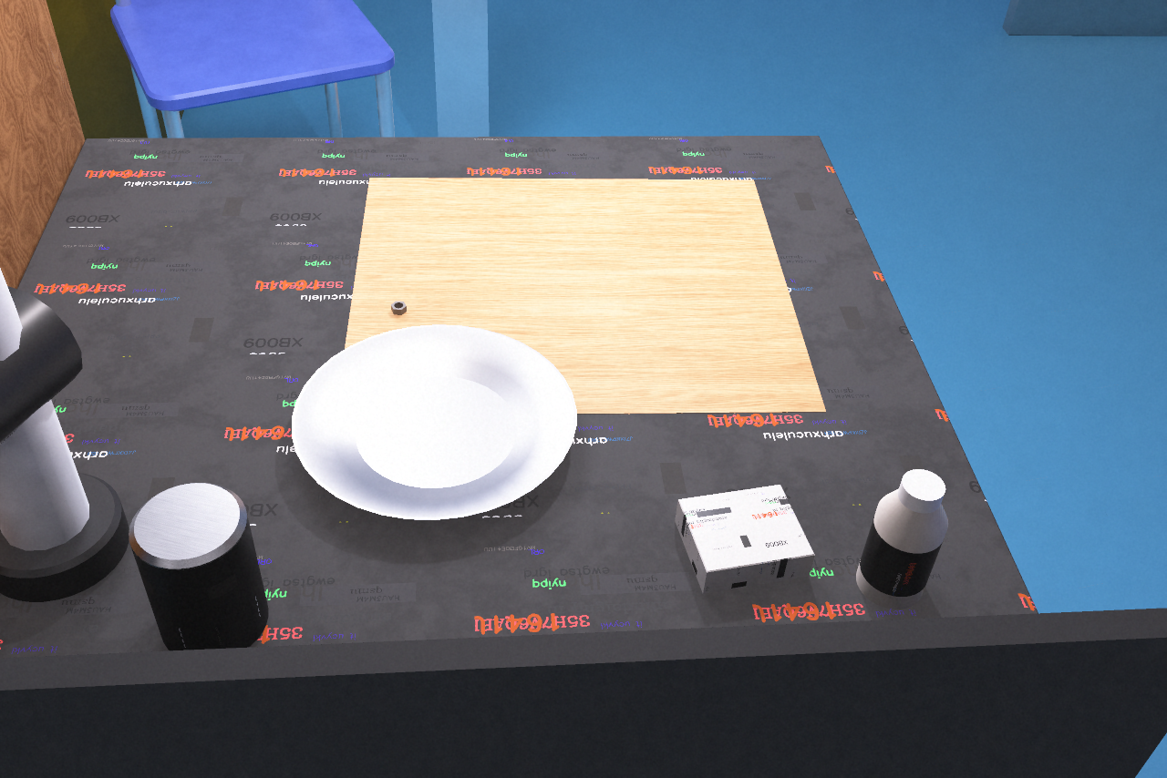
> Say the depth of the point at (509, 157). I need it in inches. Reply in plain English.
Around 51.5in.
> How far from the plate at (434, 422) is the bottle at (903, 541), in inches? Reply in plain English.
It comes to 15.6in.
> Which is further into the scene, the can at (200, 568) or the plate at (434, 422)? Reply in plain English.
The plate lies farther out.
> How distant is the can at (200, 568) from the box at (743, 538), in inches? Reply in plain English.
approx 15.3in
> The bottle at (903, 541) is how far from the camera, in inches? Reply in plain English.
I'd say 31.8in.
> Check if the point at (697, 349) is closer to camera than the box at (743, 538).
No
